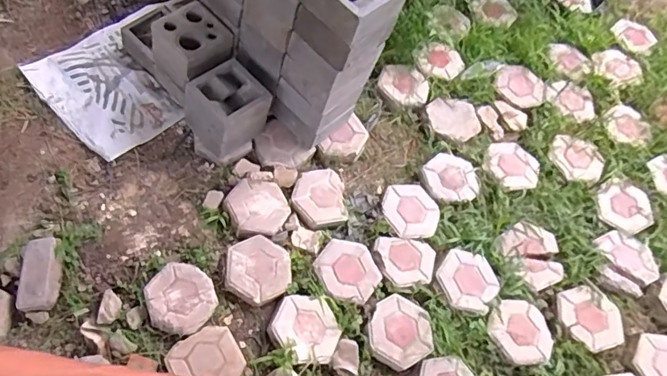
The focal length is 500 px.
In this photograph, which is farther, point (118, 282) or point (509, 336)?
point (509, 336)

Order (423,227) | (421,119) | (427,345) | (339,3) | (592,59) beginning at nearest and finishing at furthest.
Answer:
(339,3)
(427,345)
(423,227)
(421,119)
(592,59)

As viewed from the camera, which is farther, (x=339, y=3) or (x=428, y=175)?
(x=428, y=175)

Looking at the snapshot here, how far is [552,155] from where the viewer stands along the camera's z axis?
6.423ft

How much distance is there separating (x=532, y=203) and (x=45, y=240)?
5.213ft

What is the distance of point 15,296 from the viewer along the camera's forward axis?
1314mm

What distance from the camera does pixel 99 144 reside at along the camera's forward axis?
1.582 meters

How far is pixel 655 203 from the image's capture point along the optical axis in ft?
6.398

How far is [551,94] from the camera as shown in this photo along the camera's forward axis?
2070mm

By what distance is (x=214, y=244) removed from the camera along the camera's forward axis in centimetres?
154.1

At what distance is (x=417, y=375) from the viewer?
1.507m

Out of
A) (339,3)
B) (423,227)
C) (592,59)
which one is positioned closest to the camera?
(339,3)

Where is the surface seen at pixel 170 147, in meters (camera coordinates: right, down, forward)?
(-0.567, -0.141, 1.672)

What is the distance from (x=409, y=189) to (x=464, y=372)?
59.9 cm

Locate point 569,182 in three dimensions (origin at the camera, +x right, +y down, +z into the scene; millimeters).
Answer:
(785, -16, 1919)

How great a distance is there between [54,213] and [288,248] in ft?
2.432

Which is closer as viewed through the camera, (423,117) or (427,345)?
(427,345)

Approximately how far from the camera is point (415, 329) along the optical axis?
1.573 meters

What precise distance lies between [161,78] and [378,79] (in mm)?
803

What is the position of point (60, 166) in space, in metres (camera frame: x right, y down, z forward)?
(-0.894, -0.071, 1.518)

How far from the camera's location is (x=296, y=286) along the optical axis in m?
1.518

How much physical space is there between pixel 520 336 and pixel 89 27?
186.3 cm

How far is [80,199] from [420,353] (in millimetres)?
1140
